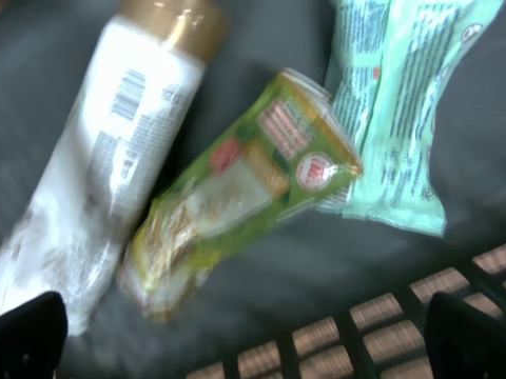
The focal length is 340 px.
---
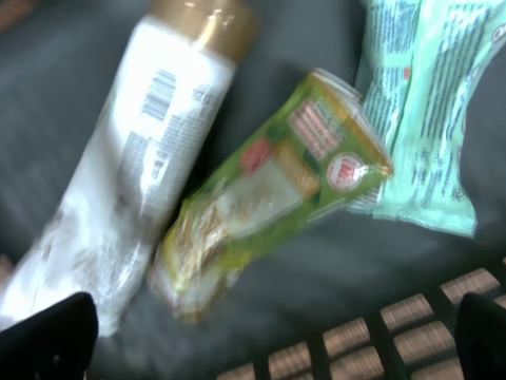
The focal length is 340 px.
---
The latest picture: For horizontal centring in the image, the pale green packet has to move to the left.
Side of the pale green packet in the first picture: right.
